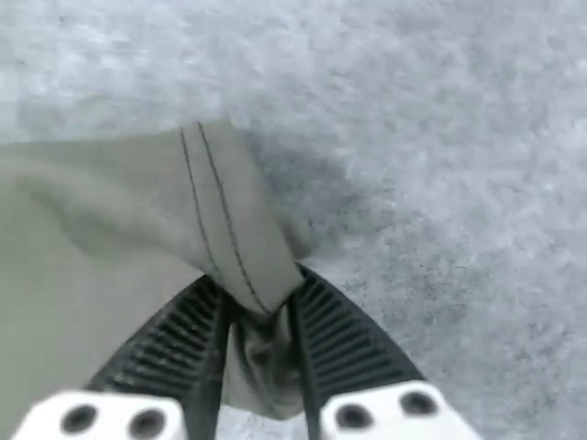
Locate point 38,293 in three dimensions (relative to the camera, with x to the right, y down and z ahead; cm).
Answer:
(-9.7, 3.1, 16.2)

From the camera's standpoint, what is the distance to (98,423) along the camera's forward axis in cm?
7.1

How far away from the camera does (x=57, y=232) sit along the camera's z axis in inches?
6.20

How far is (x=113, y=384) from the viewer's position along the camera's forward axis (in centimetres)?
8.0

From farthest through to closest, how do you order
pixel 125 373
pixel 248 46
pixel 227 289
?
pixel 248 46
pixel 227 289
pixel 125 373

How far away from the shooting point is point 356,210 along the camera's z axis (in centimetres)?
18.2

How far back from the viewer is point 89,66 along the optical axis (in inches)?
6.93

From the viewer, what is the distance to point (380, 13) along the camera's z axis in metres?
0.175

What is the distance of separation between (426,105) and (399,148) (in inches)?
0.83

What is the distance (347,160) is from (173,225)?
80mm

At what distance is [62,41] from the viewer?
17.5 centimetres

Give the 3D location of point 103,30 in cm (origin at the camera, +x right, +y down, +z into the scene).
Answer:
(-7.7, -7.7, 17.4)

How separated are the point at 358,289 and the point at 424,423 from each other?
0.113 meters

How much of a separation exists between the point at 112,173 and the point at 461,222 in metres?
0.144

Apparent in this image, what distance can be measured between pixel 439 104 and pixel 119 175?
0.133m

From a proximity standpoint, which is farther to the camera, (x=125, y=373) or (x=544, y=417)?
(x=544, y=417)

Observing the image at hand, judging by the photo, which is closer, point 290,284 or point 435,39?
point 290,284

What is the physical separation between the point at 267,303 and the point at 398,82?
11.3 cm

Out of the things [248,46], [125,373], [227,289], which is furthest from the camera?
[248,46]

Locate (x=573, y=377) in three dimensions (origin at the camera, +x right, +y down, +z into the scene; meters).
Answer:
(0.130, 0.074, 0.190)

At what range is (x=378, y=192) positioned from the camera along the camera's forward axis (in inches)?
7.14

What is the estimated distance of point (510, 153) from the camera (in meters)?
0.180
